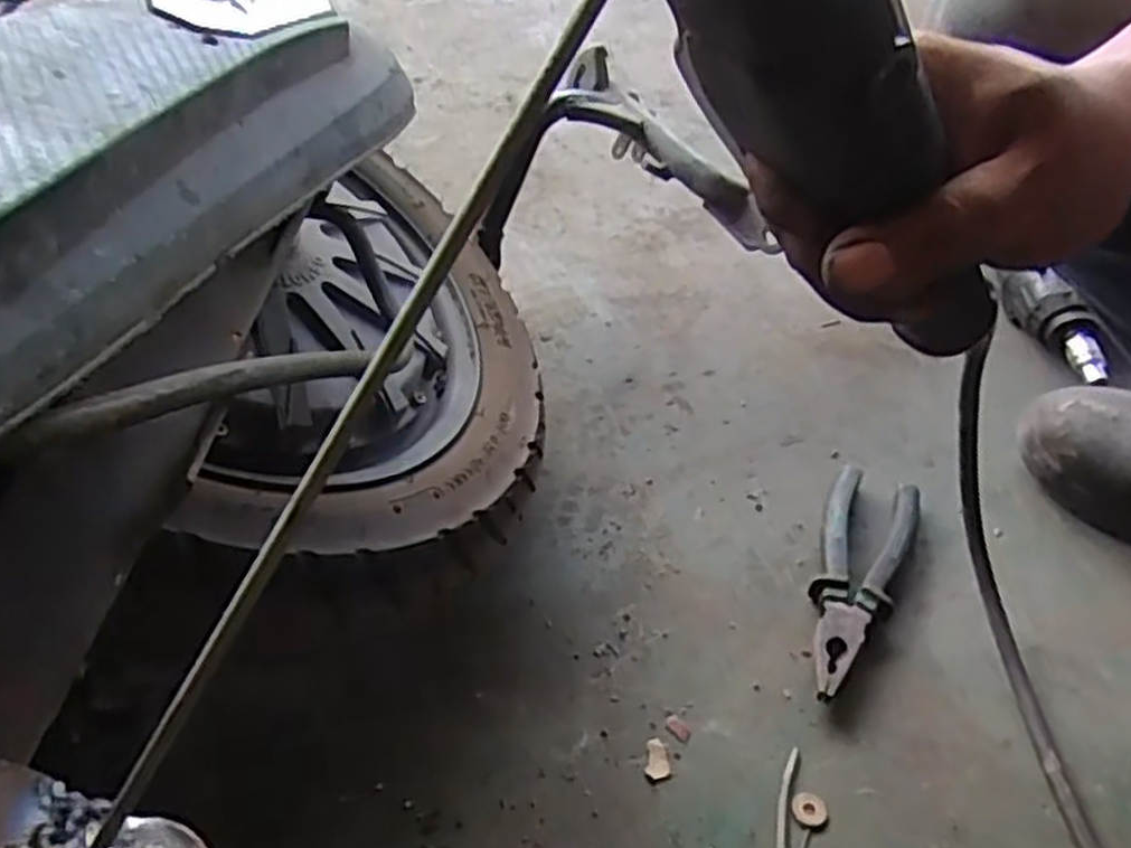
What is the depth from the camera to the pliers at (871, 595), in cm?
56.7
